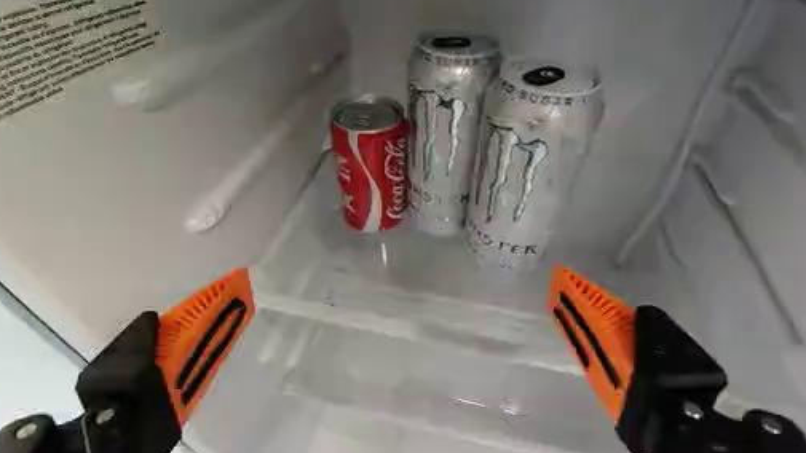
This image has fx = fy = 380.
How wide is the short red can, so I know how far to open the claw?
approx. 5.0 cm
Whats the length of the short red can
approx. 10.6 cm
